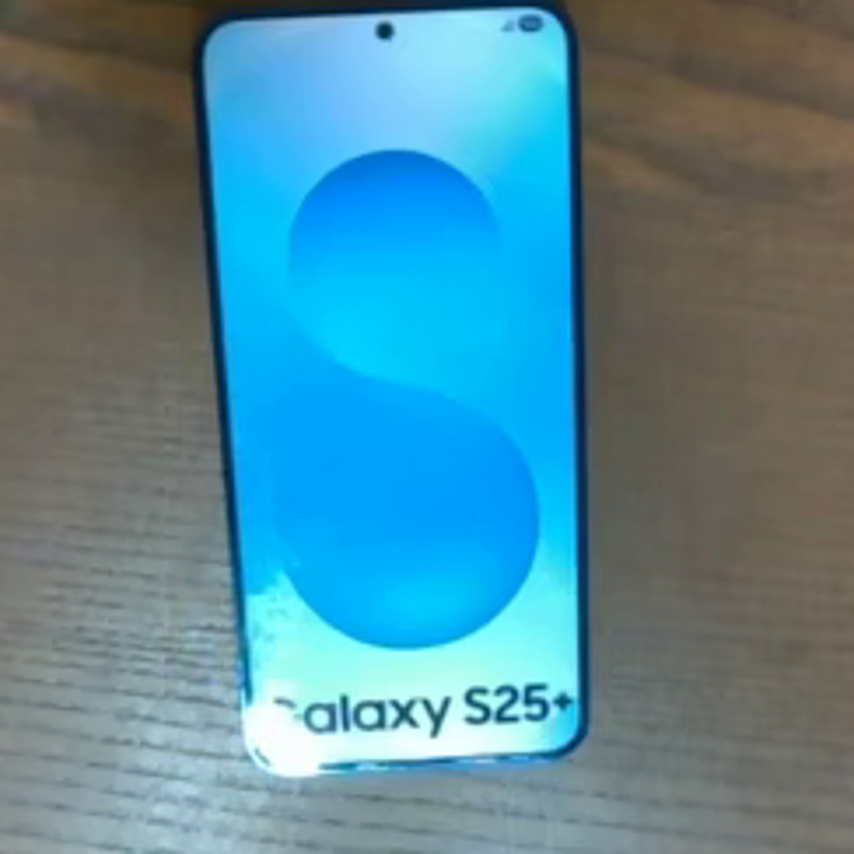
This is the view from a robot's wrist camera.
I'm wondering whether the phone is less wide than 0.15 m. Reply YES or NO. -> YES
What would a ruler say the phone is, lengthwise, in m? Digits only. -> 0.156
